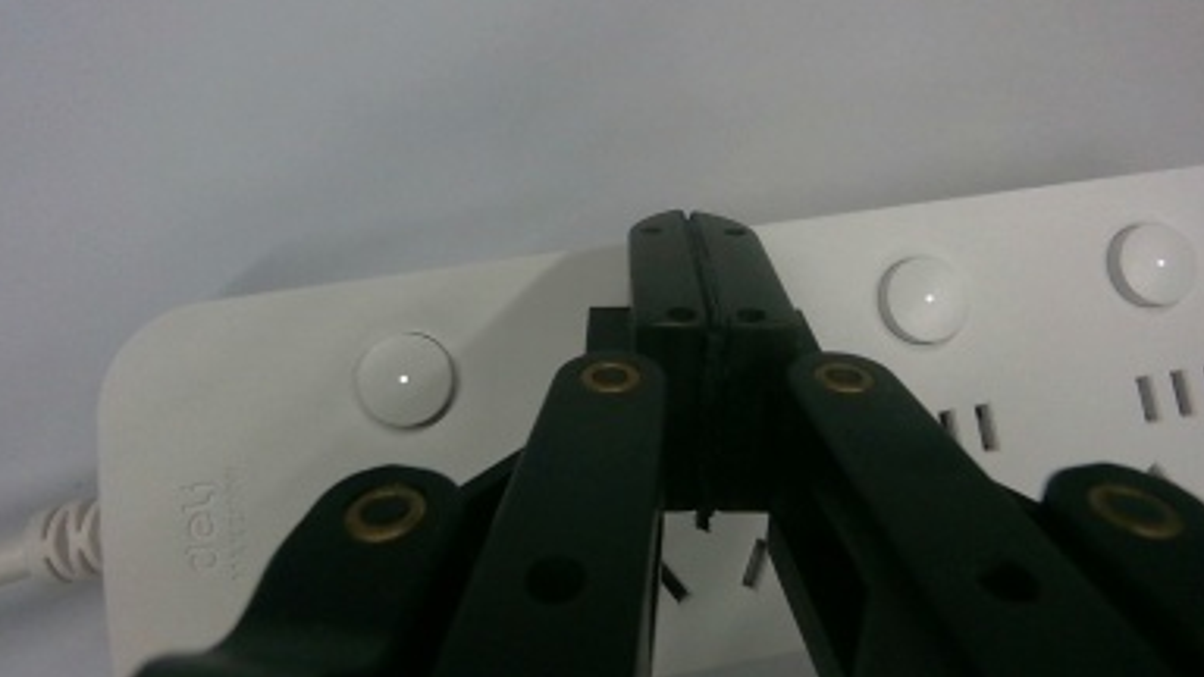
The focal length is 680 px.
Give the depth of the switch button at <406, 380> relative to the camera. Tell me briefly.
About 10.6 cm.
